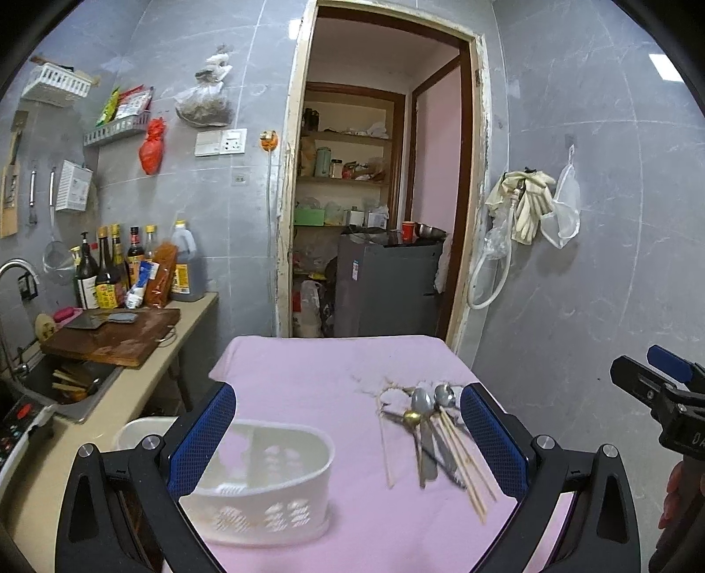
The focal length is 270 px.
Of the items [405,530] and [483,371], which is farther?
[483,371]

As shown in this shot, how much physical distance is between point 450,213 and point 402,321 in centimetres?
67.0

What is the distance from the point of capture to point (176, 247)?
68.5 centimetres

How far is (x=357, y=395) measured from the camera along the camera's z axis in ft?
1.47

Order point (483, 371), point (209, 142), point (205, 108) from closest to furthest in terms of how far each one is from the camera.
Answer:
point (205, 108), point (209, 142), point (483, 371)

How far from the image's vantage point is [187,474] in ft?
0.20

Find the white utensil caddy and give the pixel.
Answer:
(265, 481)

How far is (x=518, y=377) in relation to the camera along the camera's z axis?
0.85m

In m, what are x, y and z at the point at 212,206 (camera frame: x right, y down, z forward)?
(-0.434, -0.326, 0.749)

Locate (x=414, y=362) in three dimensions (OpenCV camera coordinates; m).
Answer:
(0.140, 0.116, 0.553)

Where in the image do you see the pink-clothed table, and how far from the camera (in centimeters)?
(309, 384), 46.2 centimeters

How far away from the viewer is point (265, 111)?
0.67 m

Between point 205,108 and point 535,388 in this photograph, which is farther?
point 535,388

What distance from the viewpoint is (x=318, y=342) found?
1.927ft

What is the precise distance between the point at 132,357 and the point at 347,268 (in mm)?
1255

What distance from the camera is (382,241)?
1403 mm

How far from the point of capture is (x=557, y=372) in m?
0.67

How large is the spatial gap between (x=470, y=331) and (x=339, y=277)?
90.2 centimetres

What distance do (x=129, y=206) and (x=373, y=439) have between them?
1021mm
